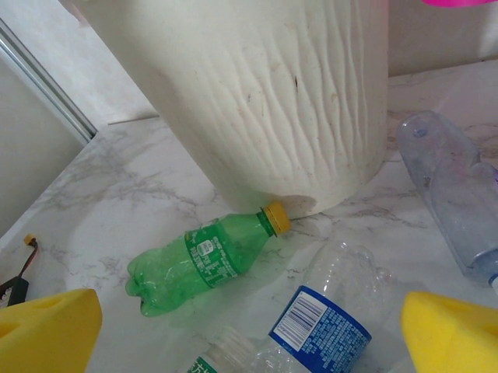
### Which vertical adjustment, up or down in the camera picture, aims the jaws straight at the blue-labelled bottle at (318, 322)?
down

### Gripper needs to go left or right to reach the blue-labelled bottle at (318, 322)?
right

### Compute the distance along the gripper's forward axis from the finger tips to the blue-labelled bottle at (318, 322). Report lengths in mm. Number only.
69

